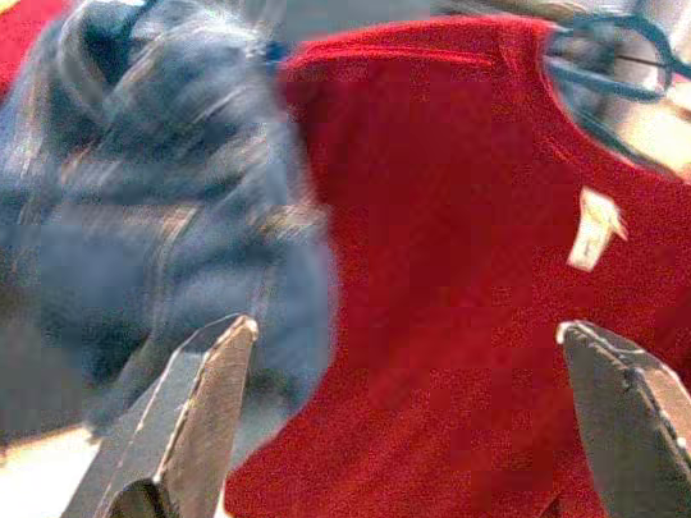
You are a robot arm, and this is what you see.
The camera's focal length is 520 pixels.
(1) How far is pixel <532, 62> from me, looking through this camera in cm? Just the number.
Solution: 31.2
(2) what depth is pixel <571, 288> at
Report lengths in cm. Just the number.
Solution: 35.3
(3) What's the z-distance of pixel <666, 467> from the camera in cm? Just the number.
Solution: 7.1
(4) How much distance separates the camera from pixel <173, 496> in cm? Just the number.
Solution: 7.2
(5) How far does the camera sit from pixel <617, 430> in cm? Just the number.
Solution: 8.5
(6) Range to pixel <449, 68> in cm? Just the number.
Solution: 33.7
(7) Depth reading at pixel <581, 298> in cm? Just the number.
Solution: 35.5
